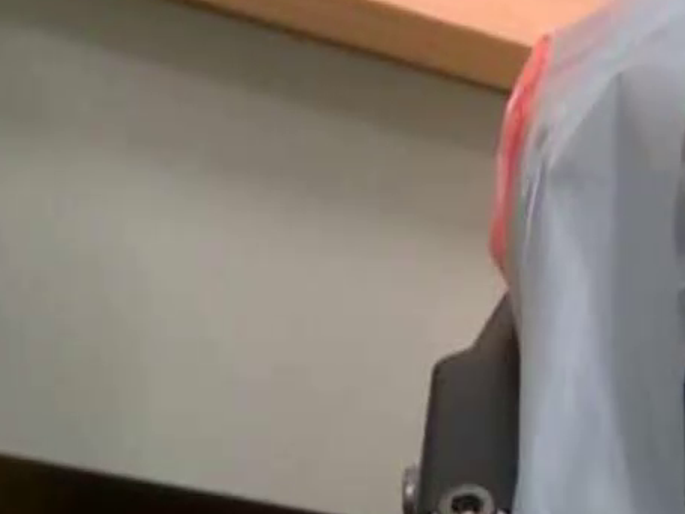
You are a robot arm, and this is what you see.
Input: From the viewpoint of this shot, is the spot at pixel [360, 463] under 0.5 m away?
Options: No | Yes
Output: Yes
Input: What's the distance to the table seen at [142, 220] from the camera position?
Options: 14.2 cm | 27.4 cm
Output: 27.4 cm
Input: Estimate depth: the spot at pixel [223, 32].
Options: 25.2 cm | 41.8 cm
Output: 25.2 cm
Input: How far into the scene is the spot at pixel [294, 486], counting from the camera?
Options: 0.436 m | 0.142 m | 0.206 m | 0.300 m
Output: 0.300 m
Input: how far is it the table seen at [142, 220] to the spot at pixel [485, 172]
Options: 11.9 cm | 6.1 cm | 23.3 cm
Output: 11.9 cm
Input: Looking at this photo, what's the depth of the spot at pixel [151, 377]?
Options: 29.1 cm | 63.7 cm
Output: 29.1 cm
